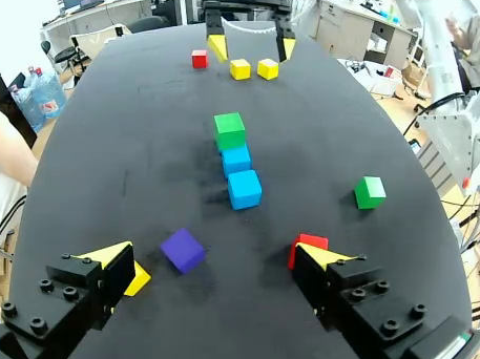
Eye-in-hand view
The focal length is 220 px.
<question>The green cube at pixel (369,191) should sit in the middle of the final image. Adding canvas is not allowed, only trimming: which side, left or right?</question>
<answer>left</answer>
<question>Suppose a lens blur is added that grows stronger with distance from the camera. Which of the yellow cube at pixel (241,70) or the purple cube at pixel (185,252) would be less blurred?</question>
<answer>the purple cube</answer>
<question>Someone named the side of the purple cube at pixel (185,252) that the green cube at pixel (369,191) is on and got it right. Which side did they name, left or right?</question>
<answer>right</answer>
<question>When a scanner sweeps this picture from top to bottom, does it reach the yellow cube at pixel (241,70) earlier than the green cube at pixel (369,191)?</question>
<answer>yes</answer>
